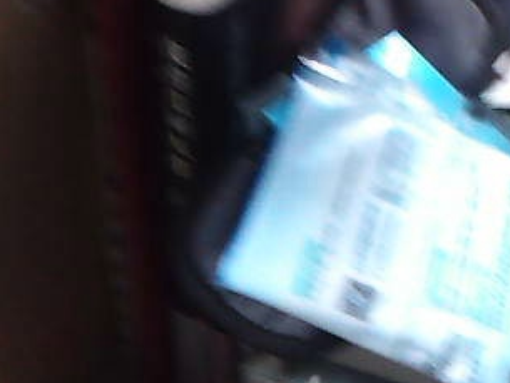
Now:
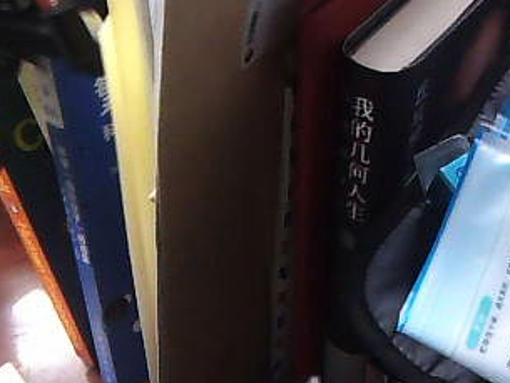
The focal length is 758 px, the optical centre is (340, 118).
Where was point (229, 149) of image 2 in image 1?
[22, 107]
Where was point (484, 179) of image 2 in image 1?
[309, 122]
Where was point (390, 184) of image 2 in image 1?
[214, 134]
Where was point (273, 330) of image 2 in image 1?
[111, 302]
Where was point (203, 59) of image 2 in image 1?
out of view
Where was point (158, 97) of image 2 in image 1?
out of view
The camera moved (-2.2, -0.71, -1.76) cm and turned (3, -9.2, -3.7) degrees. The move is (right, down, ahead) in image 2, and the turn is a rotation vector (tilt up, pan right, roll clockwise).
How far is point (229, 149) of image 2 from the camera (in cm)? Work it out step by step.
Match in image 1: (22, 107)
Lens distortion: small
Without the rotation = (22, 107) rotated by (-3, 9.2, 3.7) degrees = (157, 131)
Shift in x = 157 - 229 = -72 px
Pixels from centre = 157 - 340 = -183 px
Depth = (focal length × move right - pixels from centre × move ahead) / shift = (758 × (-2.2) - (-183) × (-1.76)) / (-72) = (-1667.6 - 322.08) / (-72) = -1989.68 / (-72) = 27.6 cm
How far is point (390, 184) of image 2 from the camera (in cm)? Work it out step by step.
Match in image 1: (214, 134)
Lens distortion: small
Without the rotation = (214, 134) rotated by (-3, 9.2, 3.7) degrees = (335, 169)
Shift in x = 335 - 390 = -55 px
Pixels from centre = 335 - 340 = -5 px
Depth = (focal length × move right - pixels from centre × move ahead) / shift = (758 × (-2.2) - (-5) × (-1.76)) / (-55) = (-1667.6 - 8.8) / (-55) = -1676.4 / (-55) = 30.5 cm
